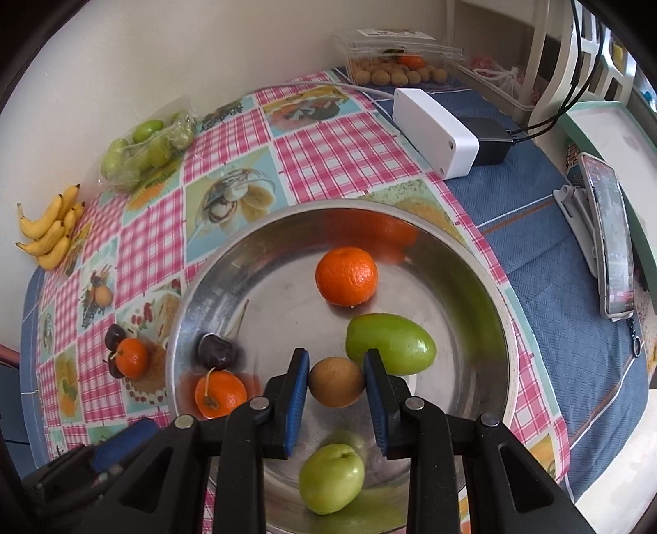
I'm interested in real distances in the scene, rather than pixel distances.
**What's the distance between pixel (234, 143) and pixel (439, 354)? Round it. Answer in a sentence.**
Pixel (234, 143) and pixel (439, 354) sit about 13 inches from each other.

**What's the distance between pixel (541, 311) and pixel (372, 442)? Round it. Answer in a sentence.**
Pixel (541, 311) and pixel (372, 442) sit about 7 inches from each other.

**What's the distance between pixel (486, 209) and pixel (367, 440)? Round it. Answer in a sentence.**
Pixel (486, 209) and pixel (367, 440) sit about 8 inches from each other.

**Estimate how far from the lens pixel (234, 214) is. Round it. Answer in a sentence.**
Measured from the camera, pixel (234, 214) is 9 inches away.

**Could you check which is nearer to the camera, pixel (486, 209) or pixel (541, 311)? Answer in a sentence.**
Of pixel (486, 209) and pixel (541, 311), the camera is closer to pixel (541, 311).

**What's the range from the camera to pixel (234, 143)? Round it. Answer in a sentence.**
The depth of pixel (234, 143) is 11 inches.

